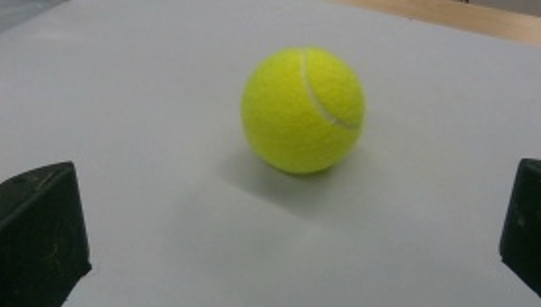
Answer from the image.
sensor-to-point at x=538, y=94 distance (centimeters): 28.7
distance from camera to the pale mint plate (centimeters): not in frame
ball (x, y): x=301, y=112
